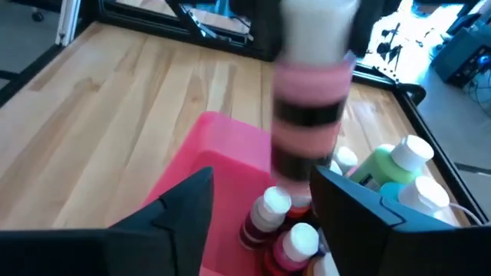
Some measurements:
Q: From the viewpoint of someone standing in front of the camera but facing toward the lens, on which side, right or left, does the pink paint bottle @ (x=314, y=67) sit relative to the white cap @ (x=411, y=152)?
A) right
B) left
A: A)
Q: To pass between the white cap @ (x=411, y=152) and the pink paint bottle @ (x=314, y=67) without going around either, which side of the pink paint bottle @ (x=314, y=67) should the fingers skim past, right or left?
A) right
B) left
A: A)
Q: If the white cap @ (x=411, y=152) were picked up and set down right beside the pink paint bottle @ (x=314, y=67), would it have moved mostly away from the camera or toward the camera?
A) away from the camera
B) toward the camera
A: B)
